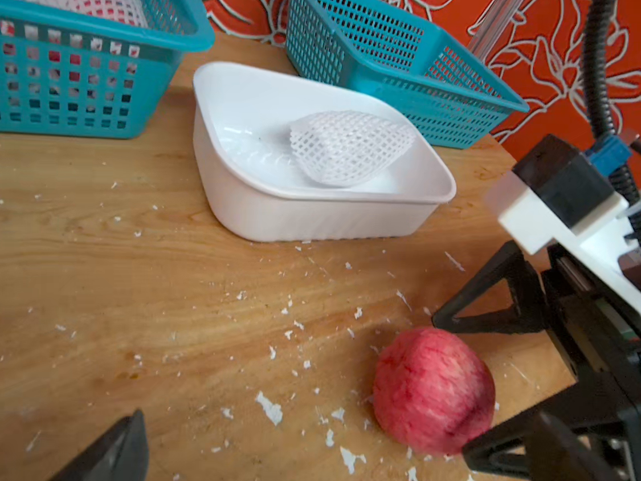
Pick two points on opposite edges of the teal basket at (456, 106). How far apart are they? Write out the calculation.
Physical size ≈ 35.0 cm
Edge pixels: (288, 8), (503, 121)
Size in pixels = √((503 - 288)² + (121 - 8)²) = 243 px
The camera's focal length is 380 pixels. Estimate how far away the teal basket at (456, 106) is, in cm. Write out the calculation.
Distance from the camera = focal length × physical size / size in pixels = 380 × 35.0 / 243 = 54.7 cm
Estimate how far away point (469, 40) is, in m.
0.858
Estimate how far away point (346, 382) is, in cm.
25.5
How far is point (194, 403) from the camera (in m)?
0.207
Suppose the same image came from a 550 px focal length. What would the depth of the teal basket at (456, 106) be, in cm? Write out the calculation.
Distance from the camera = focal length × physical size / size in pixels = 550 × 35.0 / 243 = 79.2 cm
